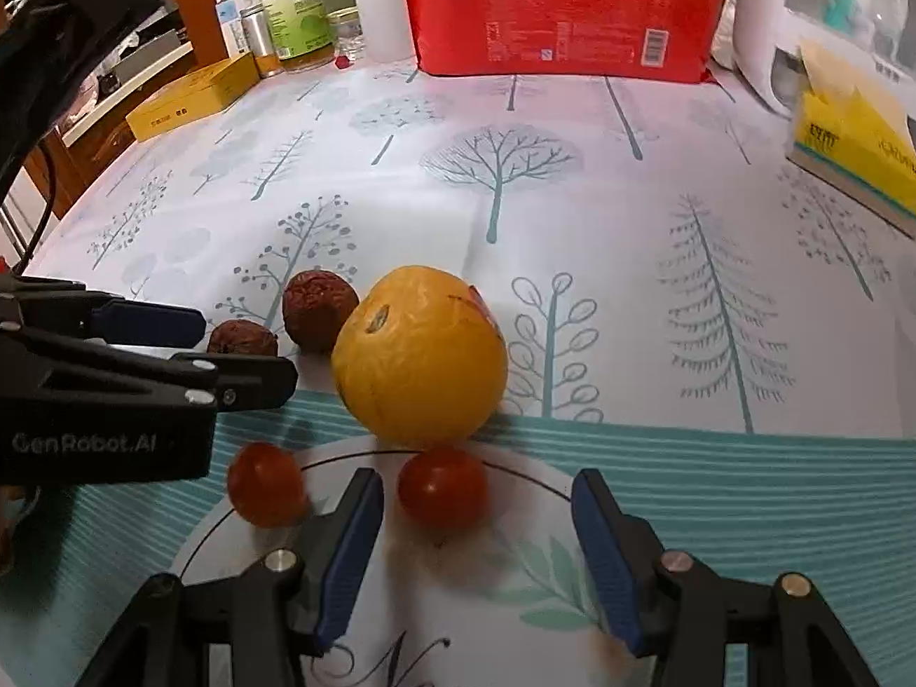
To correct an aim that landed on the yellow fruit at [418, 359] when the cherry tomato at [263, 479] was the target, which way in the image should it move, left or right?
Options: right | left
left

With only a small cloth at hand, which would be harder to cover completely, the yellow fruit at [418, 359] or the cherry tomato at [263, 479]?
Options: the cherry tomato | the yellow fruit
the yellow fruit

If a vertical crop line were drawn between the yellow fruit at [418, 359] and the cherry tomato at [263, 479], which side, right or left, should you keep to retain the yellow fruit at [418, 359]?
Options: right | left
right

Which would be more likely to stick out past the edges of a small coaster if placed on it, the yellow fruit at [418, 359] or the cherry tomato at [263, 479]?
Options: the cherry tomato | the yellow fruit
the yellow fruit

